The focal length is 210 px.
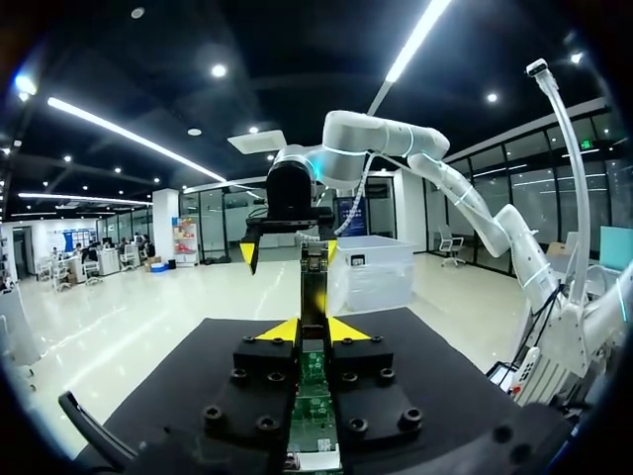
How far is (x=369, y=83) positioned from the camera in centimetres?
200.1

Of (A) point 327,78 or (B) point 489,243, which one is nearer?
(B) point 489,243

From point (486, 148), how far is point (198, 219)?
7.45 meters

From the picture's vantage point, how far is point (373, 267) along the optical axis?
231.9cm

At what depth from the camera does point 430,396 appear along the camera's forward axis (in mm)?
245

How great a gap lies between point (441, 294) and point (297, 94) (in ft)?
11.23

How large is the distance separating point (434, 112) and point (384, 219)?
3.25m

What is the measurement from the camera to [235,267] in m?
4.96

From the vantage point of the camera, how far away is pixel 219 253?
17.895 ft

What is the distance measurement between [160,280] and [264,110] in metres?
4.12

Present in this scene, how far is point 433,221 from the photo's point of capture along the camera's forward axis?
5.04m

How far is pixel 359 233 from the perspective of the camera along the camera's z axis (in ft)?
16.38

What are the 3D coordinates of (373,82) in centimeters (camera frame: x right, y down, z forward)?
(67.7, -196.0, 196.6)

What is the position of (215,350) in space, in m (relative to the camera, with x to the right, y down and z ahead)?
(-0.261, 0.276, 0.425)

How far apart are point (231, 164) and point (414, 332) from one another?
5162 millimetres

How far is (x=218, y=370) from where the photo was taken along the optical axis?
34.7cm

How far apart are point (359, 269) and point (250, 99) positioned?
2.62m

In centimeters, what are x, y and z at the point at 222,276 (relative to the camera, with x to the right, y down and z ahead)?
(-211.6, 78.0, 417.6)

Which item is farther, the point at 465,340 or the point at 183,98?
the point at 183,98

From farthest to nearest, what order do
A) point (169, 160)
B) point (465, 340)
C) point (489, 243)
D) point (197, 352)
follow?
1. point (169, 160)
2. point (465, 340)
3. point (489, 243)
4. point (197, 352)

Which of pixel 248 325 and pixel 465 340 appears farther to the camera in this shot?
pixel 465 340

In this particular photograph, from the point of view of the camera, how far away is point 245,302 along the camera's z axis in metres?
2.75

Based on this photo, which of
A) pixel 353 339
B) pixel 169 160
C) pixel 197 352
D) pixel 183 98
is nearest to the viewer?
pixel 353 339
